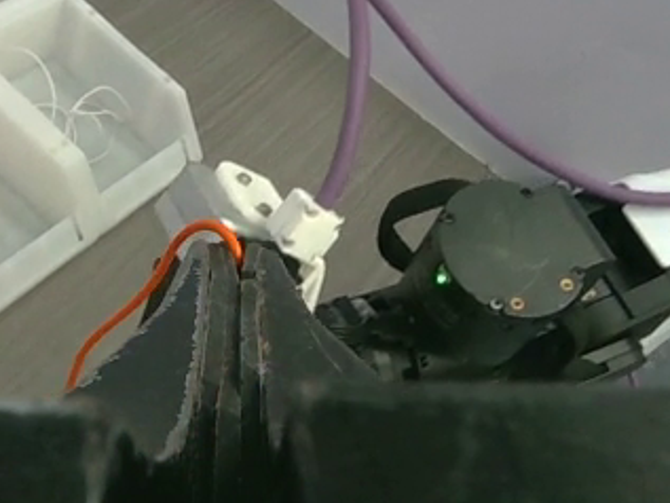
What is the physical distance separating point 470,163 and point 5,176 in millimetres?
457

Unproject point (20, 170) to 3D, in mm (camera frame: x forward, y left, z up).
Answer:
(602, 237, 60)

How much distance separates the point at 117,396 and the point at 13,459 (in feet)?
0.16

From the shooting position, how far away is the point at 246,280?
122 millimetres

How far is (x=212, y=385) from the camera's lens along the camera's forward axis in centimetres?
8.8

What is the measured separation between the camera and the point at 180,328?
3.94 inches

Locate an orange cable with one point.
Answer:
[129, 303]

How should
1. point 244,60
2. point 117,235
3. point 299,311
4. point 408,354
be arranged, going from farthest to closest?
point 244,60 > point 117,235 > point 408,354 > point 299,311

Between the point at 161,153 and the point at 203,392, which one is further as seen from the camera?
the point at 161,153

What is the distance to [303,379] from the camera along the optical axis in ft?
0.28

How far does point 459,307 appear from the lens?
0.995 feet

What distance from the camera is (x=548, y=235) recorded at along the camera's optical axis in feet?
1.03

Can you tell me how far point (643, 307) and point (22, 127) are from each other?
16.52 inches

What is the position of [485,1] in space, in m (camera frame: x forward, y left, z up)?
(0.802, -0.145, 0.244)

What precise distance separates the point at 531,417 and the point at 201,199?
0.25 m

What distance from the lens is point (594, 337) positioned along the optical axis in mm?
375

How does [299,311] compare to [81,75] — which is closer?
[299,311]

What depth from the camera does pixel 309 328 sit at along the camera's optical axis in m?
0.10
